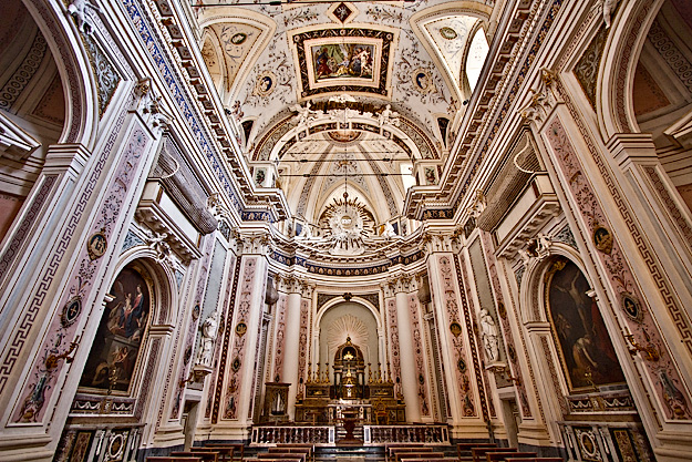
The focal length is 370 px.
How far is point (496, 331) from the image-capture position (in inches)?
379

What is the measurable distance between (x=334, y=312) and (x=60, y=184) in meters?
13.3

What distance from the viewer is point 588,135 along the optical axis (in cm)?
570

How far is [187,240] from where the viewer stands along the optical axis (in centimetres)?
827

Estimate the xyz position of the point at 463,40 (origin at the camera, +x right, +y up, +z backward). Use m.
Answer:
(3.62, 5.87, -11.28)

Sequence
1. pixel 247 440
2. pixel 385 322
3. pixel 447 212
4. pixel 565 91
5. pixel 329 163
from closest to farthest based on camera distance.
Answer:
1. pixel 565 91
2. pixel 247 440
3. pixel 447 212
4. pixel 385 322
5. pixel 329 163

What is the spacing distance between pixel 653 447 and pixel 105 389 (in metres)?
8.02

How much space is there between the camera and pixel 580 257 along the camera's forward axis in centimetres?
640

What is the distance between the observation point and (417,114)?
46.6 ft

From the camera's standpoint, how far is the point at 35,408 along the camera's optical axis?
13.9ft

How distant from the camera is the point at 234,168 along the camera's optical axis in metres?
11.7

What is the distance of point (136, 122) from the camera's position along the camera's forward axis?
6359 mm

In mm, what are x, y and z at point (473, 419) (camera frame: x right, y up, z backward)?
(3532, -5222, -10156)

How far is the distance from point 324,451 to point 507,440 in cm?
477

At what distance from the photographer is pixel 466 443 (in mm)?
9688

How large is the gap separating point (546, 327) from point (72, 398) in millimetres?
8581

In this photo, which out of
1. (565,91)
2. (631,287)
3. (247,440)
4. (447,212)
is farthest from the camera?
(447,212)

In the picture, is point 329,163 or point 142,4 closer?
point 142,4

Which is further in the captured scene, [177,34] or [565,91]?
[177,34]

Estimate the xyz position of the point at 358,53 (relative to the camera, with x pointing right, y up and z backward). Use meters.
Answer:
(0.43, 6.23, -12.88)

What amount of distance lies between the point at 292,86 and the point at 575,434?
1297 cm

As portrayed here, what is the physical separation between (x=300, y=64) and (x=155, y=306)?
30.9 ft

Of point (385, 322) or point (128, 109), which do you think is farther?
point (385, 322)
